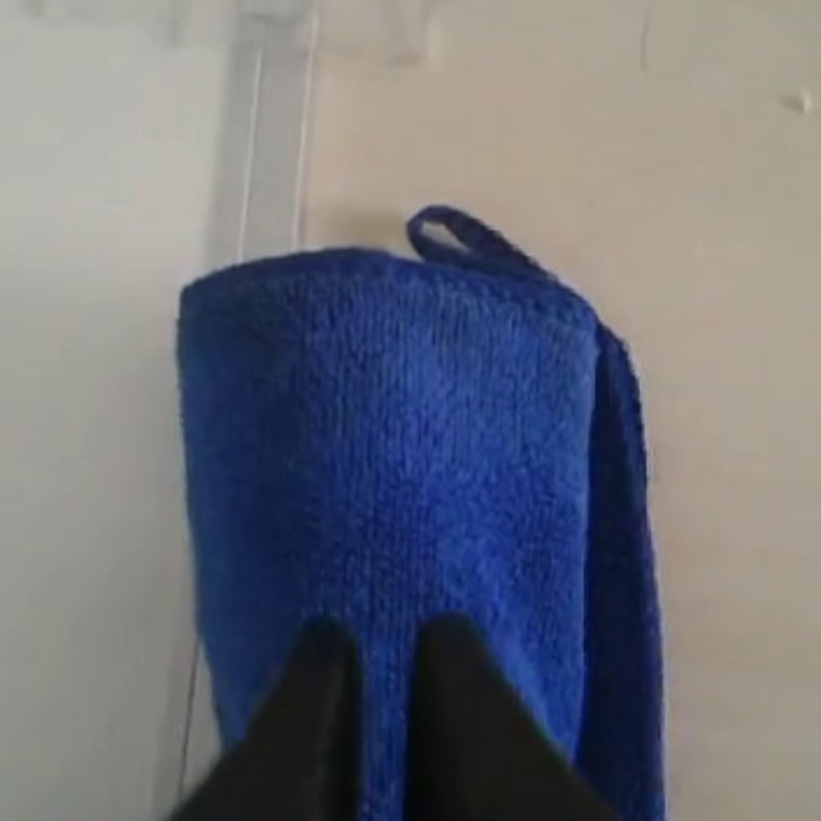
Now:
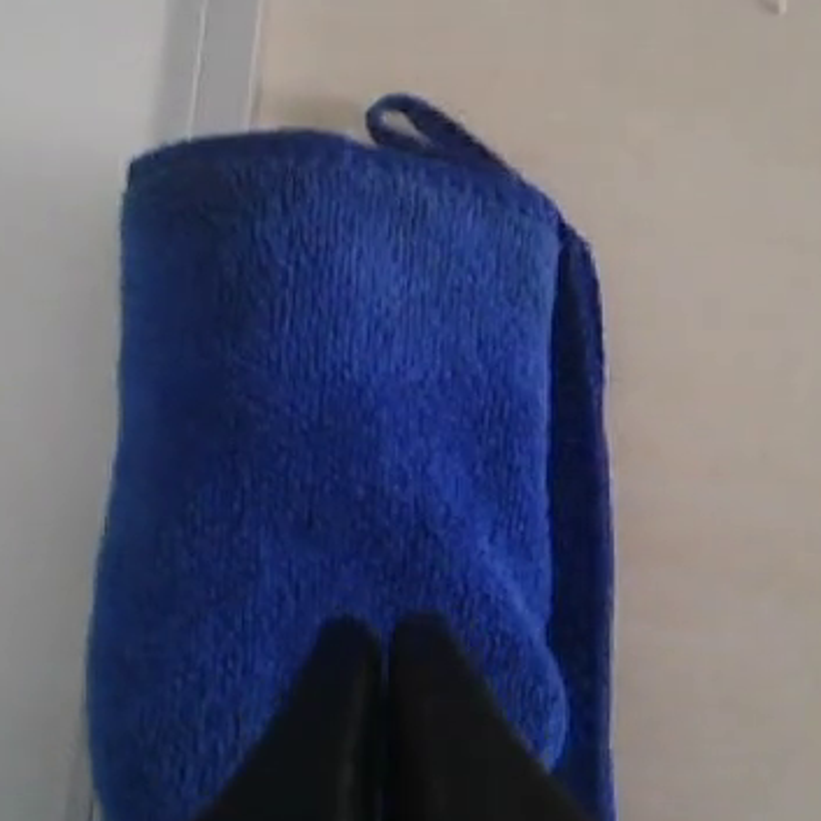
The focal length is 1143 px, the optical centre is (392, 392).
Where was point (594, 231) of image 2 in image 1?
[630, 332]
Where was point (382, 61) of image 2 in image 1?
[421, 174]
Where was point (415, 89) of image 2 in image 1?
[454, 201]
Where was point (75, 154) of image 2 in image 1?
[132, 272]
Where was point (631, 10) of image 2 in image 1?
[658, 118]
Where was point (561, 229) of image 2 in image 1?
[599, 332]
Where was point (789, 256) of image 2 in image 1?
out of view
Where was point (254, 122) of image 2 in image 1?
[301, 242]
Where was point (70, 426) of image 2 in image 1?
[129, 533]
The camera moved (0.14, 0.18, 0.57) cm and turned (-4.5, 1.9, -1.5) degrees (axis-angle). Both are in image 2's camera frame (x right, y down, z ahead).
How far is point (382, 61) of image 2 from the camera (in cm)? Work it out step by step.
In image 1: (421, 174)
Lens distortion: small
With the camera's turn undone = (421, 174) rotated by (4.5, -1.9, 1.5) degrees = (390, 80)
Disparity in y = 80 - 61 = 19 px
Pixels from centre = 80 - 392 = -312 px
Depth = (focal length × move down - pixels from centre × move ahead) / disparity = (1143 × 0.18 - (-312) × 0.57) / 19 = (205.74 - (-177.84)) / 19 = 383.58 / 19 = 20.2 cm
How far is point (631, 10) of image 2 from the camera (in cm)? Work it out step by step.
In image 1: (658, 118)
Lens distortion: small
With the camera's turn undone = (658, 118) rotated by (4.5, -1.9, 1.5) degrees = (632, 30)
Disparity in y = 30 - 10 = 20 px
Pixels from centre = 30 - 392 = -362 px
Depth = (focal length × move down - pixels from centre × move ahead) / disparity = (1143 × 0.18 - (-362) × 0.57) / 20 = (205.74 - (-206.34)) / 20 = 412.08 / 20 = 20.6 cm
